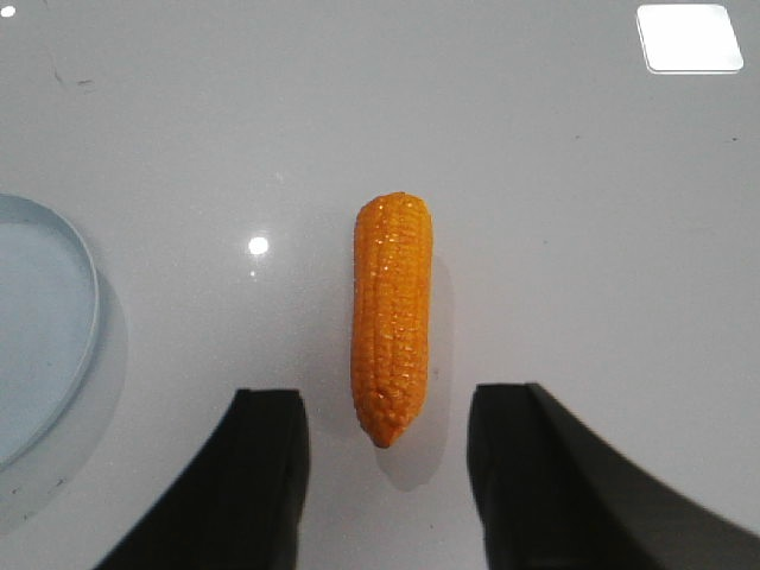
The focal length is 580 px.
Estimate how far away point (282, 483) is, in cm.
8.6
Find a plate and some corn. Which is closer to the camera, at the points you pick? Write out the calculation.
Plate: at (49, 278), depth ≈ 35.3 cm
Corn: at (394, 225), depth ≈ 30.9 cm
Comparison: 30.9 < 35.3
Closer: corn
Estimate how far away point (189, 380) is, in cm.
32.0
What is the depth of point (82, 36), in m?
0.45
